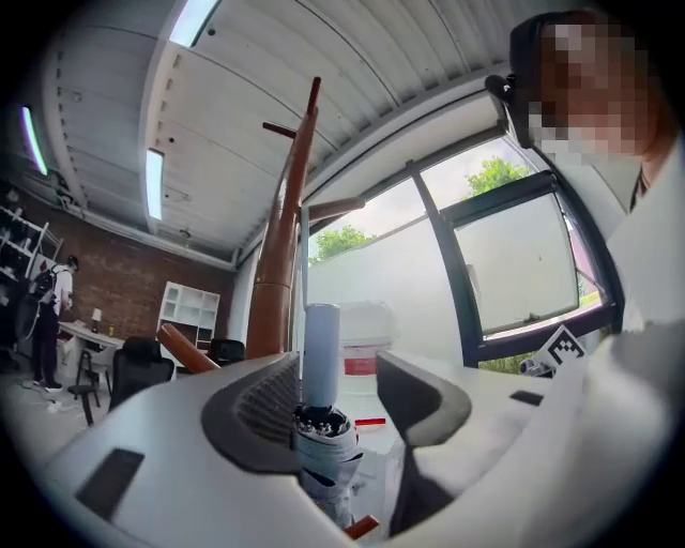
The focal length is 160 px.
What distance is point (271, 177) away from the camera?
167.3 centimetres

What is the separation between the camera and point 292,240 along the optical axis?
0.498 ft

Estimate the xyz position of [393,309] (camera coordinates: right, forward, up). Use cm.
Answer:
(38.2, 113.9, -25.7)

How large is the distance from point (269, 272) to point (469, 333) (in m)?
0.95

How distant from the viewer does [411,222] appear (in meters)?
1.22

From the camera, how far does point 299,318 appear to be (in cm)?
183.9

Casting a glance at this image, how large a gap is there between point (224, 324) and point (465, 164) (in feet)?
13.55

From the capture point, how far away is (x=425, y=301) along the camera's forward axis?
99.7 centimetres

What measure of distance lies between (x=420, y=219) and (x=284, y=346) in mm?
1331

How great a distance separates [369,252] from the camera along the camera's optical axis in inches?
56.31

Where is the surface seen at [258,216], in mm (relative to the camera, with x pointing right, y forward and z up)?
(-1279, 2286, 902)

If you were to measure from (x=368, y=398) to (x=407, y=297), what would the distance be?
77.8cm

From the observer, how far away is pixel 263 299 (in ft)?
0.40

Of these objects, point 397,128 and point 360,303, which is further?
point 397,128

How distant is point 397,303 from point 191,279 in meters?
3.41

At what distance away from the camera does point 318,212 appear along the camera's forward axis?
0.19 metres

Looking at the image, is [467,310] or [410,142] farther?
[410,142]

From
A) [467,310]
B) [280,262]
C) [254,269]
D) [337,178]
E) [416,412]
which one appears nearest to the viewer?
[416,412]

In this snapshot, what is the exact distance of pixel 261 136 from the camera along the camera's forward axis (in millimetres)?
1207

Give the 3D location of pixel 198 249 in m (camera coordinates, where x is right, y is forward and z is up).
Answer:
(-2.760, 2.539, 0.482)

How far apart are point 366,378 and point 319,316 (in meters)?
0.48

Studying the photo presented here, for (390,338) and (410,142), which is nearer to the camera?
(390,338)

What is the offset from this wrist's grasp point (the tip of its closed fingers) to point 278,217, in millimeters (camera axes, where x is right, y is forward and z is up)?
(-70, 43, 111)

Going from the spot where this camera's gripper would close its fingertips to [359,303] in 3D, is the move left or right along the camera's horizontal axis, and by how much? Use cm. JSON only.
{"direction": "right", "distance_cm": 5.9}

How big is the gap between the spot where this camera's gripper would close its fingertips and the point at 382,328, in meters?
0.51

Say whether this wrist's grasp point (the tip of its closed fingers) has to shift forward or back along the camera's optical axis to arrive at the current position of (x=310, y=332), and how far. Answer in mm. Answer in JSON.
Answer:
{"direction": "forward", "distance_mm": 26}

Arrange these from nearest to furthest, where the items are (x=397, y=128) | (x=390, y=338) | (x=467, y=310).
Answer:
(x=390, y=338) < (x=467, y=310) < (x=397, y=128)
